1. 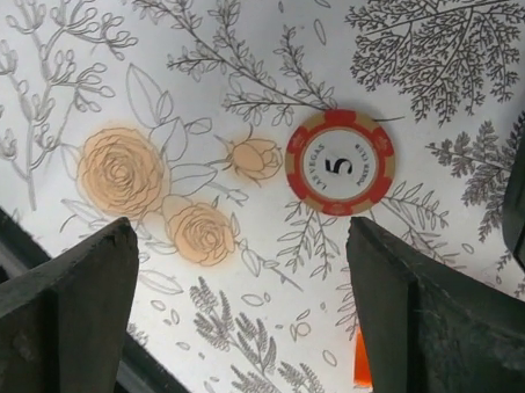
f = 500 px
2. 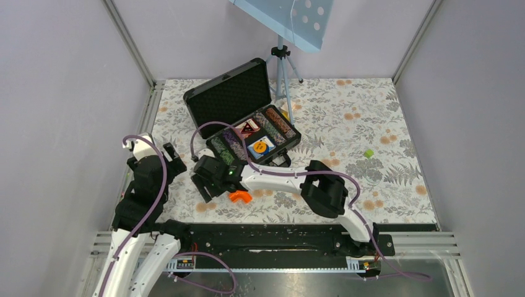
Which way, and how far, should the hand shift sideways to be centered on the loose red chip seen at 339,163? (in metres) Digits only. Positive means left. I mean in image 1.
-0.036
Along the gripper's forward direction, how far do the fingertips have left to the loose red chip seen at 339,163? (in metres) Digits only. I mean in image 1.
0.036
